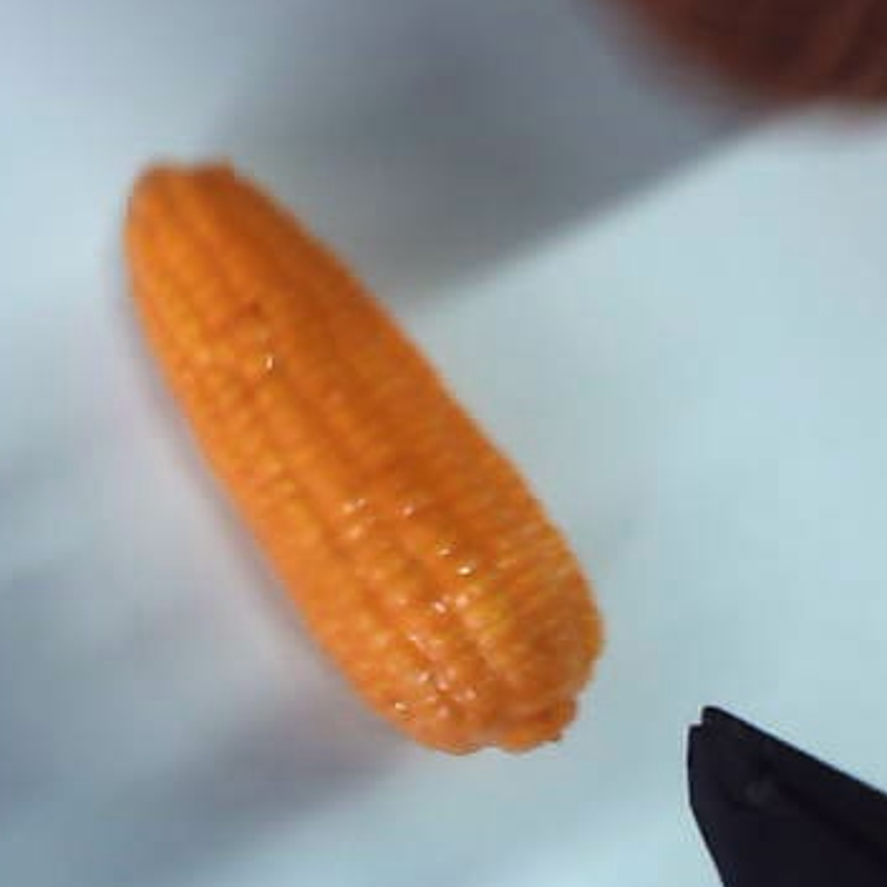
Along the approach axis only, how far from the fingertips to the corn, in cm? No need to be exact.
~7 cm
